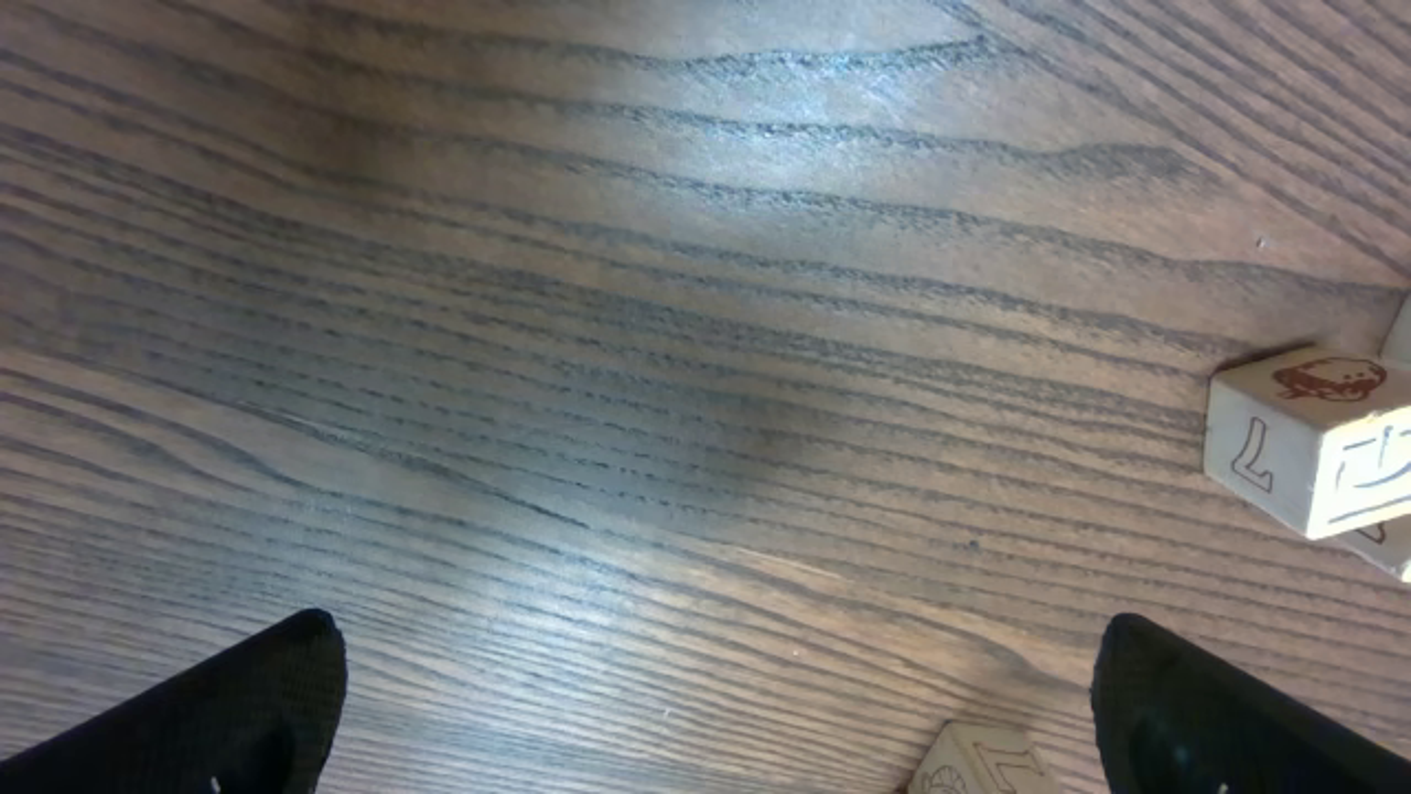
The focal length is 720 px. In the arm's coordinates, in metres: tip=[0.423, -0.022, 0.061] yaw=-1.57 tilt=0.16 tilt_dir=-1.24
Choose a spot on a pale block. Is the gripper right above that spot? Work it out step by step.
Pale block: pixel (1310, 406)
Where the gripper would land: (658, 433)
Error right in the image ≈ 0.138 m
Error up in the image ≈ 0.008 m
Image right, in the arm's axes = (cos(yaw), sin(yaw)) = (cos(-1.57), sin(-1.57)) = (0.001, -1.000)
Image up, in the arm's axes = (-sin(yaw), cos(yaw)) = (1.000, 0.001)
Move = error right × image right + error up × image up = 0.138 × (0.001, -1.000) + 0.008 × (1.000, 0.001) = (0.008, -0.138) m
Goal = tip + move = (0.423, -0.022) + (0.008, -0.138) = (0.431, -0.160) m
Length of the move = √(0.008² + (-0.138)²) = 0.138 m
Lined up (within 0.02 m)? 0.138 ≥ 0.02, so no
